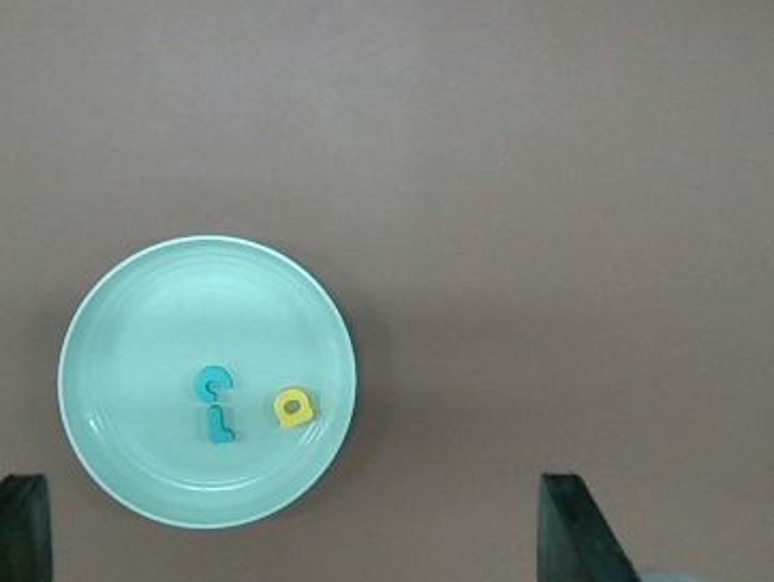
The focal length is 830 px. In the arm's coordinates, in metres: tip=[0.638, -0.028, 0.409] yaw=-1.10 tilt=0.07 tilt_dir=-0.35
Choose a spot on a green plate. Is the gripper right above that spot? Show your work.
Green plate: pixel (193, 307)
Going straight down, the gripper lands at: (305, 243)
Error right in the image ≈ -0.078 m
Error up in the image ≈ -0.041 m
Image right, in the arm's axes = (cos(yaw), sin(yaw)) = (cos(-1.10), sin(-1.10)) = (0.454, -0.891)
Image up, in the arm's axes = (-sin(yaw), cos(yaw)) = (0.891, 0.454)
Move = error right × image right + error up × image up = -0.078 × (0.454, -0.891) + (-0.041) × (0.891, 0.454) = (-0.072, 0.051) m
Target = tip + move = (0.638, -0.028) + (-0.072, 0.051) = (0.566, 0.023) m
Length of the move = √((-0.072)² + 0.051²) = 0.088 m
Lined up (within 0.02 m)? 0.088 ≥ 0.02, so no
